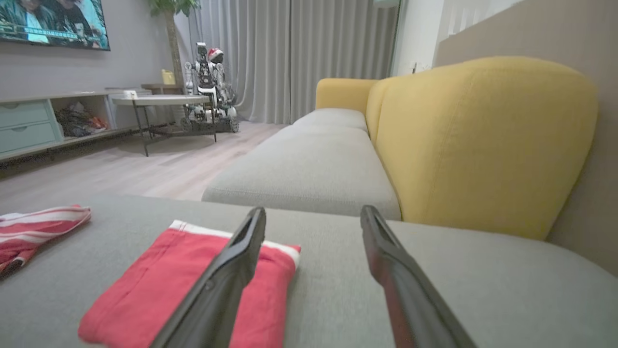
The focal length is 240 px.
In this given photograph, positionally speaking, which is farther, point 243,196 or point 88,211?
point 243,196

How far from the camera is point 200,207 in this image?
46.3 cm

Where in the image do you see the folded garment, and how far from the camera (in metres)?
(164, 284), 0.212 metres

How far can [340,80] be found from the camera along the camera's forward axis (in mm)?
2625

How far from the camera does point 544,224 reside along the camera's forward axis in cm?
47.1

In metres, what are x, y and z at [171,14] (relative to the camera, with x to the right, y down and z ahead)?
(-1.630, -1.869, 2.769)

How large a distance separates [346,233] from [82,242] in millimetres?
399

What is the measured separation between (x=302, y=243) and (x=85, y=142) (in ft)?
9.825

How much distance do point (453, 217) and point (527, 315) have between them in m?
0.275

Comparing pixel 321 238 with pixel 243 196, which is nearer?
pixel 321 238

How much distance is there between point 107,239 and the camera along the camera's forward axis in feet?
1.155

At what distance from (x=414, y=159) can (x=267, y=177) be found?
1.286ft

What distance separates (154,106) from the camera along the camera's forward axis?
278.0cm

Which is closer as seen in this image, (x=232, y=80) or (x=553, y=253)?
(x=553, y=253)

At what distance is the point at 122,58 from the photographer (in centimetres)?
241.1

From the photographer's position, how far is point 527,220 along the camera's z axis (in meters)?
0.475

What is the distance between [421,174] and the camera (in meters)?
0.543

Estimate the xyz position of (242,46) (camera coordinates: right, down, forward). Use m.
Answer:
(-0.961, -1.824, 3.451)
